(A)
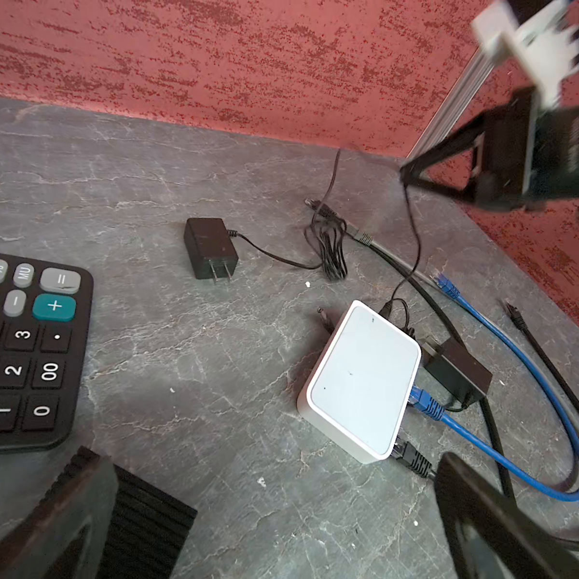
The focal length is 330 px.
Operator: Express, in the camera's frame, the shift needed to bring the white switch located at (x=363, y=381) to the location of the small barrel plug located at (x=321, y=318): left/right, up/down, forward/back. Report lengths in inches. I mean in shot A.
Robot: 0.8 to the left, 1.5 up and 2.7 forward
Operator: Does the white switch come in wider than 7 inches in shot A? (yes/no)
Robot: no
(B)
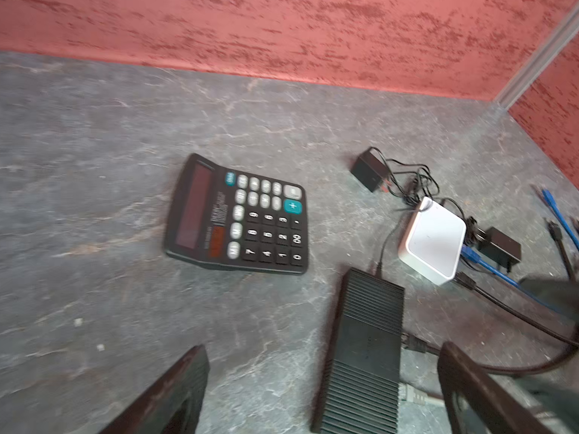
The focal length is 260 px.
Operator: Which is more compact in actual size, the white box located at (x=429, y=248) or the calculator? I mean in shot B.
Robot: white box
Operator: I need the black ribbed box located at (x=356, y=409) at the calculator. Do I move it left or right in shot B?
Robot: left
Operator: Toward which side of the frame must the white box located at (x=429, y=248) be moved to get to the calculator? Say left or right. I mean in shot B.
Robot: left
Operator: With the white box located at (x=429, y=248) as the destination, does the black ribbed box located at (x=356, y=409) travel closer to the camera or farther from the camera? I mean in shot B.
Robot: farther
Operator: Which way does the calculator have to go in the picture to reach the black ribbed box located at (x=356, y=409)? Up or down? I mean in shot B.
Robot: down
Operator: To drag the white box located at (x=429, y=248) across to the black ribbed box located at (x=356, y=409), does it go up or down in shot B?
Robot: down
